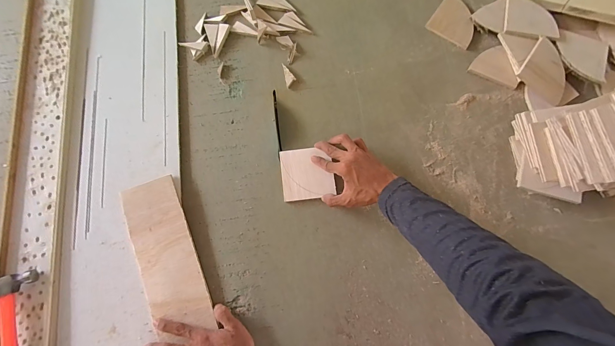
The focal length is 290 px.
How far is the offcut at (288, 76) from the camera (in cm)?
62.2
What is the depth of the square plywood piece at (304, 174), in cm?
56.2
